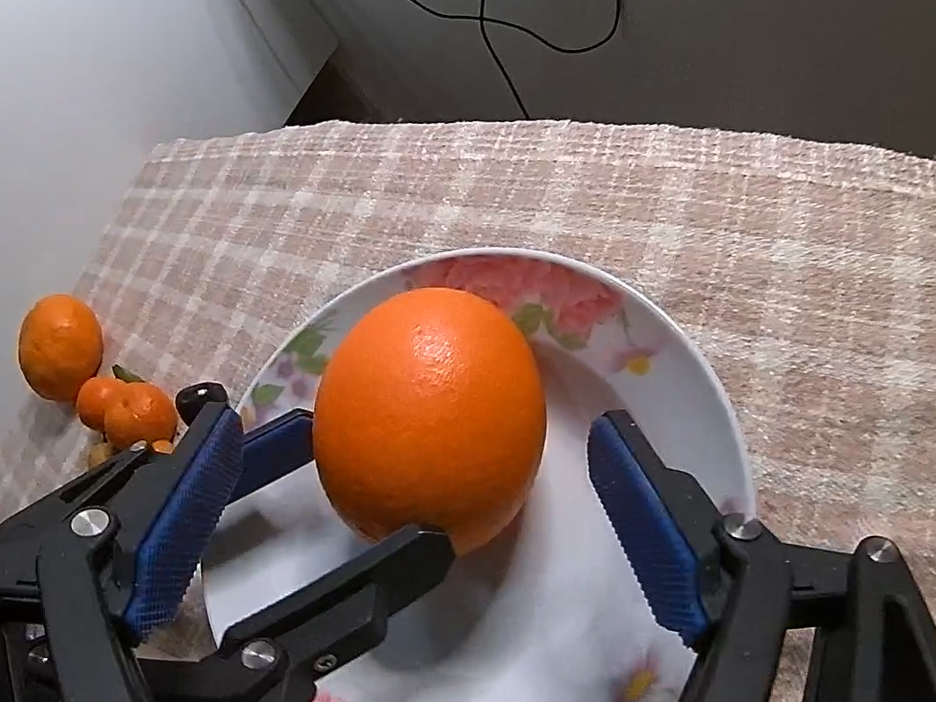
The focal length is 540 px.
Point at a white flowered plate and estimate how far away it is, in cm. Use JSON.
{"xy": [531, 675], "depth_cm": 12.1}
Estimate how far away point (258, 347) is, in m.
0.259
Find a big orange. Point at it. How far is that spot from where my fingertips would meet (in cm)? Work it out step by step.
Where the fingertips would meet: at (415, 421), depth ≈ 12.9 cm
Big orange: at (429, 401), depth ≈ 12.1 cm
Ahead = object depth − fingertip depth = 12.1 − 12.9 = -0.8 cm
Right of the fingertips ≈ 0.3 cm
Down from the fingertips ≈ -0.7 cm
Total distance = √(ahead² + right² + down²) = √((-0.8)² + 0.3² + (-0.7)²) = 1.1 cm
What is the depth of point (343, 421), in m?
0.127
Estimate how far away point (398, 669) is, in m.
0.139
